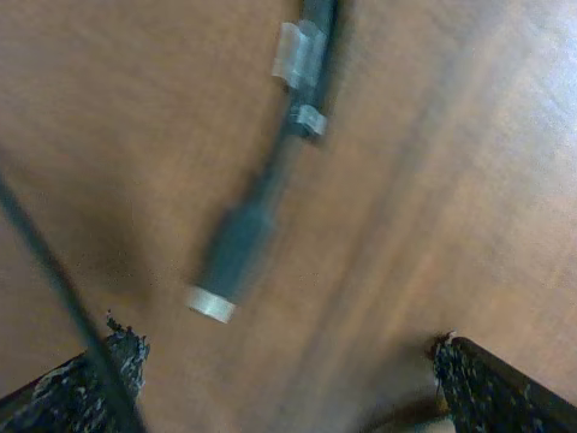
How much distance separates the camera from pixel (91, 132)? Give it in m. 0.112 m from the camera.
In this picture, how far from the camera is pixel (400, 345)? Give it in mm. Close to 103 mm.
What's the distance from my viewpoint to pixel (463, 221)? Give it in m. Close to 0.097 m.
